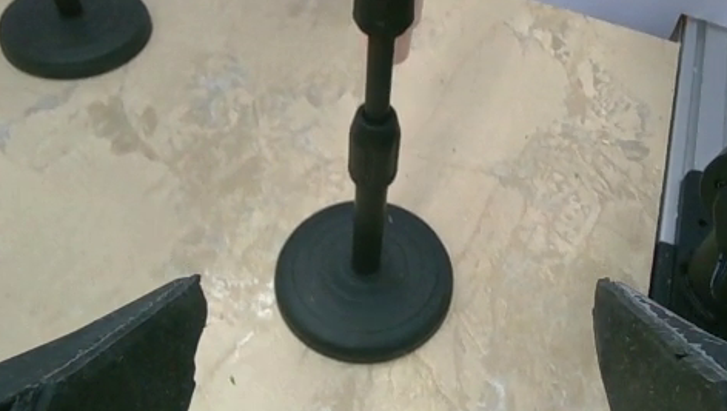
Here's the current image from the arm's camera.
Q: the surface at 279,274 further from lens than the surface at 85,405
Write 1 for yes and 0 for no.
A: 1
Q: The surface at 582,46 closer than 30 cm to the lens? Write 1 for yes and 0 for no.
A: 0
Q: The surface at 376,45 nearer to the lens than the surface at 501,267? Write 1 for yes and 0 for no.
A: 1
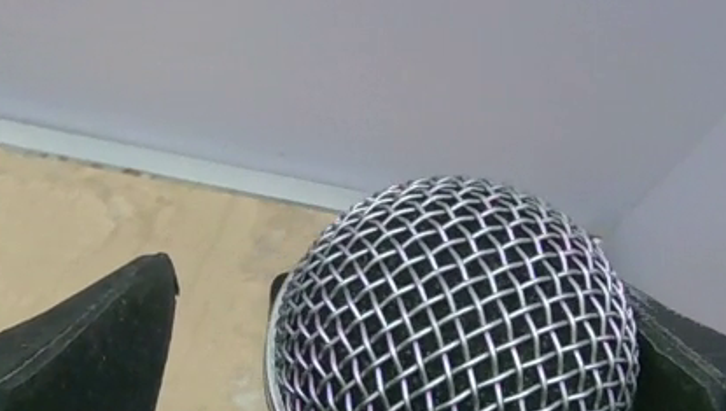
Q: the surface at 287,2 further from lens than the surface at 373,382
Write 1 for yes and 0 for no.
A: 1
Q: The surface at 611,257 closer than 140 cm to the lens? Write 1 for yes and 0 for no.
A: 1
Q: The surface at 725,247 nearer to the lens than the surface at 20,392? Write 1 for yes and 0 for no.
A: 0
